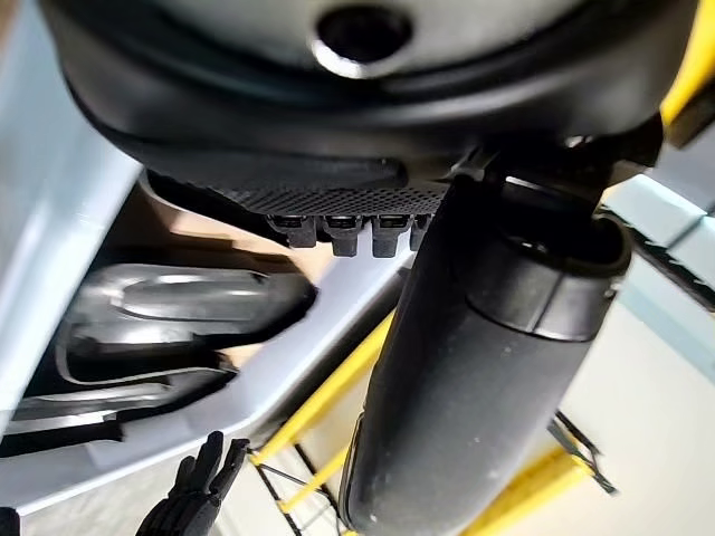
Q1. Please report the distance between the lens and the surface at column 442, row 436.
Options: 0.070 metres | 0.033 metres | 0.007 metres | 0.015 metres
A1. 0.070 metres

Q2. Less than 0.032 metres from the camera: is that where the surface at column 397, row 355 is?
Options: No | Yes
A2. No

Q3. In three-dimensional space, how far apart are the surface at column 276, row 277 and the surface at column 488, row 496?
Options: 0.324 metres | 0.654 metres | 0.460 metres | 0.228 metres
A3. 0.324 metres

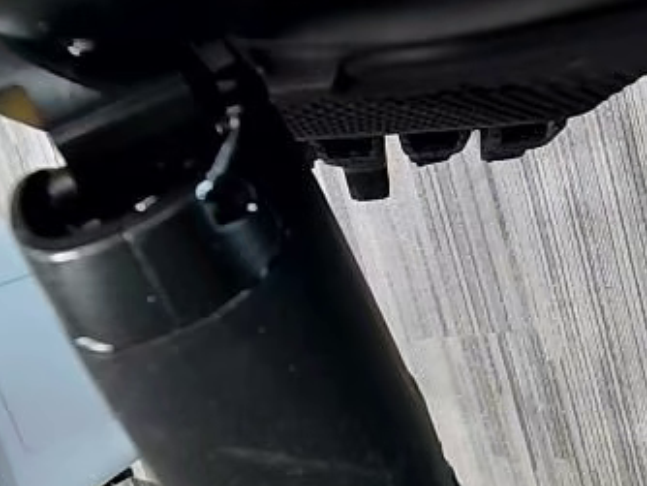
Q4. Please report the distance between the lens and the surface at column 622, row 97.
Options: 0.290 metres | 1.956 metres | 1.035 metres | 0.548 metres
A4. 0.548 metres

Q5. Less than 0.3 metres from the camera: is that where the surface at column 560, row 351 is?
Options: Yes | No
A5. No

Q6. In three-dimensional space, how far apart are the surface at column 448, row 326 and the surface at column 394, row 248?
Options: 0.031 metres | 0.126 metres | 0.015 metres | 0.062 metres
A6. 0.126 metres

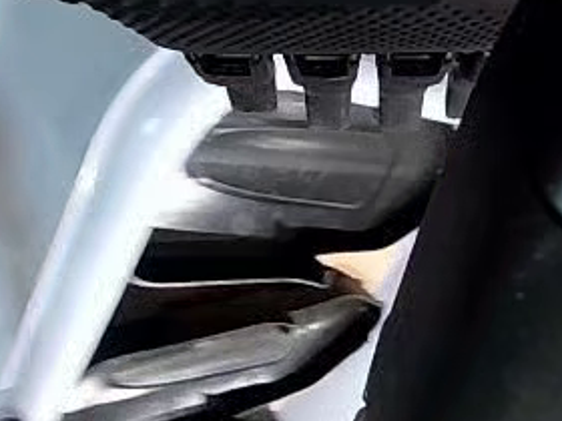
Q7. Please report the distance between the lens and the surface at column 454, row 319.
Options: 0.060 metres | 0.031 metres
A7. 0.060 metres

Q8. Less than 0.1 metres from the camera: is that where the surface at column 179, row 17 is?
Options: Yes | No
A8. Yes

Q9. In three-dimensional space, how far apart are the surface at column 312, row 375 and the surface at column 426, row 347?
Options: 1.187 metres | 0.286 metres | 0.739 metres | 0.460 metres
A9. 0.460 metres

